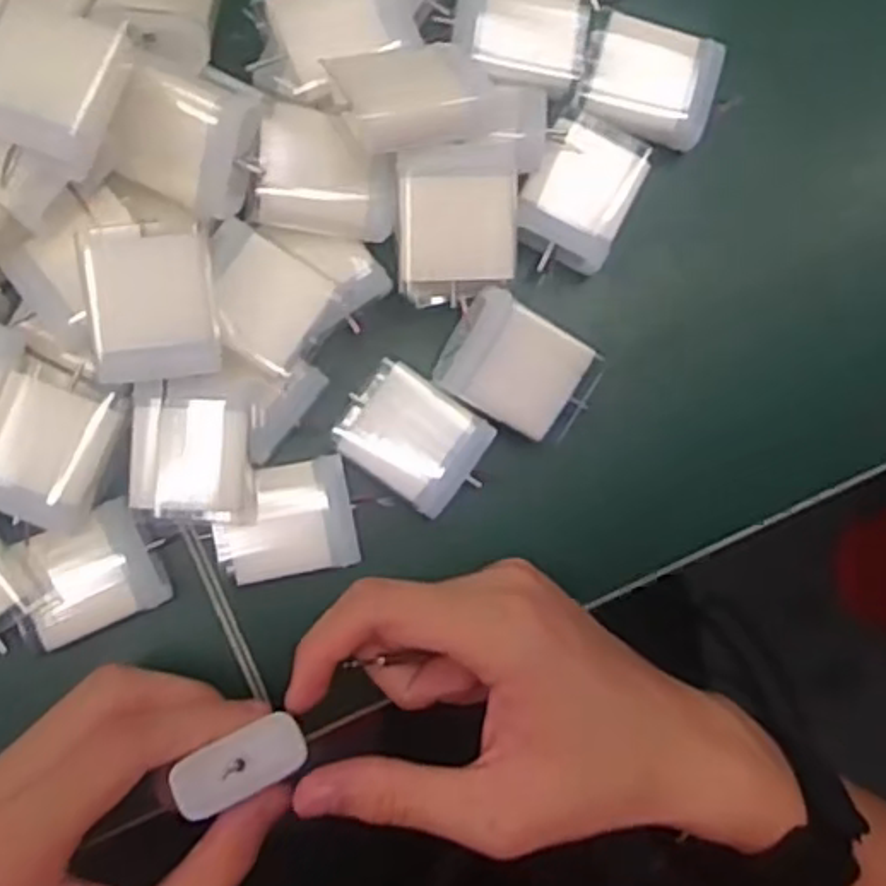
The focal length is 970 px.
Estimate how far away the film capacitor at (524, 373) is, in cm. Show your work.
Edges: (454, 328), (574, 401)
Actual span ≈ 5.2 cm
Apparent span = sqrt((574 - 454)^2 + (401 - 328)^2) = 140 px
Depth = focal length * actual span / apparent span = 970 * 5.2 / 140 = 36.0 cm
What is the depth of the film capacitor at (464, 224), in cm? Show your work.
Edges: (457, 144), (456, 306)
Actual span ≈ 5.9 cm
Apparent span = sqrt((457 - 456)^2 + (306 - 144)^2) = 162 px
Depth = focal length * actual span / apparent span = 970 * 5.9 / 162 = 35.3 cm
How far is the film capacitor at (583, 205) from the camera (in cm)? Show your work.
Edges: (608, 125), (538, 270)
Actual span ≈ 6.2 cm
Apparent span = sqrt((608 - 538)^2 + (270 - 125)^2) = 161 px
Depth = focal length * actual span / apparent span = 970 * 6.2 / 161 = 37.4 cm
